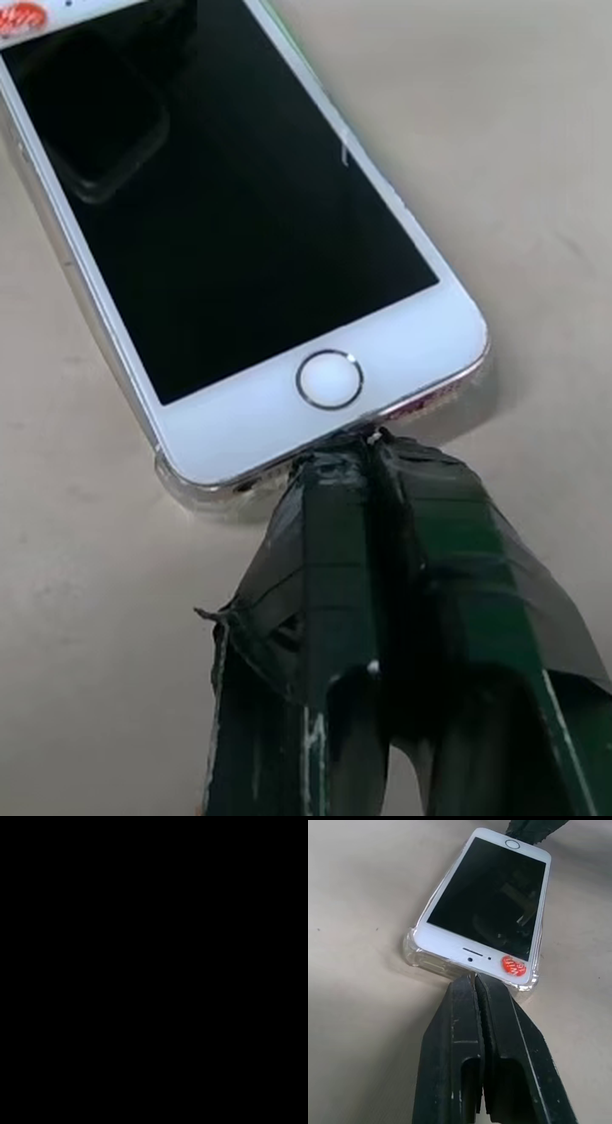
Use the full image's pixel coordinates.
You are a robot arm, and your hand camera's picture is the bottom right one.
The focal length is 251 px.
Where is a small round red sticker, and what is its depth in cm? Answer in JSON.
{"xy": [514, 965], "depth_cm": 11.0}
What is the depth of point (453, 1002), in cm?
7.3
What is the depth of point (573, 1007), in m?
0.117
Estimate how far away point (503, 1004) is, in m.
0.070
